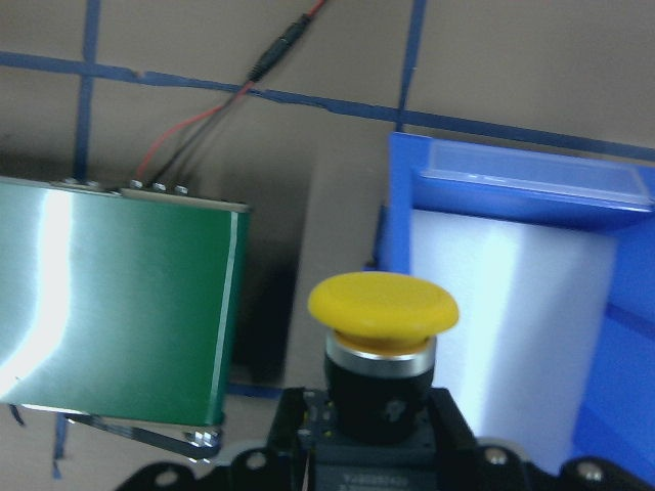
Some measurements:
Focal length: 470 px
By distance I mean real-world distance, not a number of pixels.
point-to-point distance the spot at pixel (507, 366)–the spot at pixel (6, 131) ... 17 inches
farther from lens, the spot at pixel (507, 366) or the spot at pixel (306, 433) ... the spot at pixel (507, 366)
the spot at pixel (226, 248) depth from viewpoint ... 12 inches
